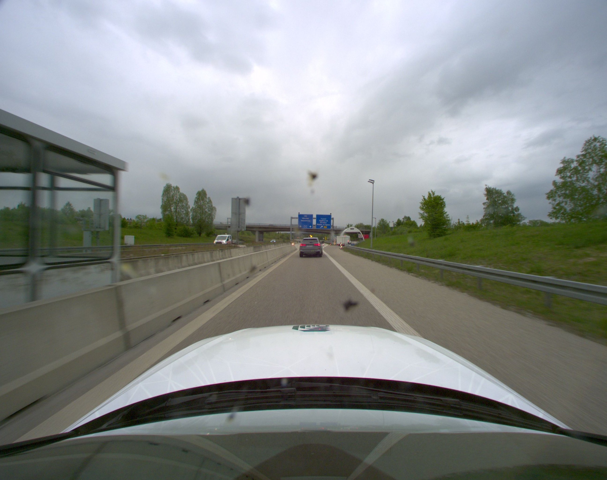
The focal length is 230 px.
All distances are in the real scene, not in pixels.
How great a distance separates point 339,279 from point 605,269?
27.8ft

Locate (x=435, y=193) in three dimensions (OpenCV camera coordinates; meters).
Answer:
(15.69, -5.55, 27.97)

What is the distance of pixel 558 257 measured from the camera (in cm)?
929

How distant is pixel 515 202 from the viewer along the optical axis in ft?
152

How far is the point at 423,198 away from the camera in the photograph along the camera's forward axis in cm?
2999

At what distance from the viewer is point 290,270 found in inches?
455

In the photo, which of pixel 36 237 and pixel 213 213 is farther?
pixel 213 213

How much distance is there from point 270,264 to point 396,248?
18182 millimetres

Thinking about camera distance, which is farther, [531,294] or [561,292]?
[531,294]

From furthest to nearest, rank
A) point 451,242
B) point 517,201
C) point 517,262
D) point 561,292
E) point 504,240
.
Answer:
point 517,201 > point 451,242 > point 504,240 > point 517,262 > point 561,292

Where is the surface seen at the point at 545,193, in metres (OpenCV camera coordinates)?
(22.55, -4.19, 21.55)

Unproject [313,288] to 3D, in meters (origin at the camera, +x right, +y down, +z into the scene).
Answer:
(0.19, 1.54, 7.13)

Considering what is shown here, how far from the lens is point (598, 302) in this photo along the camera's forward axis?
371cm

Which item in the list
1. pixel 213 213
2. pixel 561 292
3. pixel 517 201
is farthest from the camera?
pixel 213 213

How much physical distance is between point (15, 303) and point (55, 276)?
458 mm

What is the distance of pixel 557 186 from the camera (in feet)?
69.3

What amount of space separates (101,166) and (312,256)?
18358mm

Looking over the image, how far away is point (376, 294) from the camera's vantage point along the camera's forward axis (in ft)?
20.9

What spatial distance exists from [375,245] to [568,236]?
27.4 metres

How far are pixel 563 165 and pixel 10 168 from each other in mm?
33292

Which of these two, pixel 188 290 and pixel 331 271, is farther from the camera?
pixel 331 271

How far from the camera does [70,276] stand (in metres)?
3.01

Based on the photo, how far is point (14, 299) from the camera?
2447 millimetres
